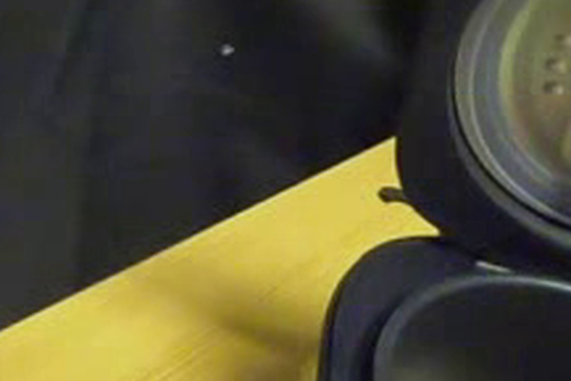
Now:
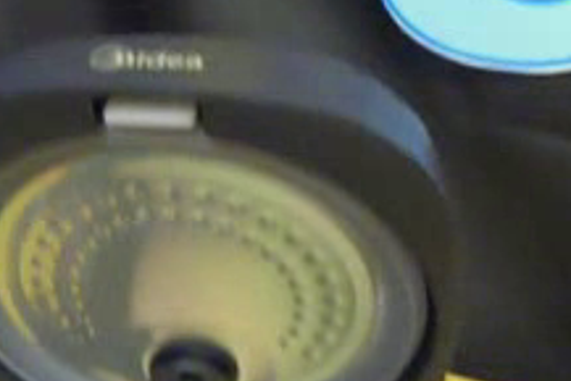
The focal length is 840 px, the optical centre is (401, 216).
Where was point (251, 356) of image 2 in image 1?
out of view
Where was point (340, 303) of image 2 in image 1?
out of view
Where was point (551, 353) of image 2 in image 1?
out of view
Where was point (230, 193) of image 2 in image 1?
out of view
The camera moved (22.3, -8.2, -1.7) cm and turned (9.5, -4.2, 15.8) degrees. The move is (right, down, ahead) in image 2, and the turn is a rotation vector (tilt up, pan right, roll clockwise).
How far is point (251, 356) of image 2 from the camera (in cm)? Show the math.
Same point in image 1: out of view, so can't triangulate
Depth by eye ≈ 36.3 cm
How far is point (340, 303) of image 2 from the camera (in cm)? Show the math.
Same point in image 1: out of view, so can't triangulate
Depth by eye ≈ 34.1 cm
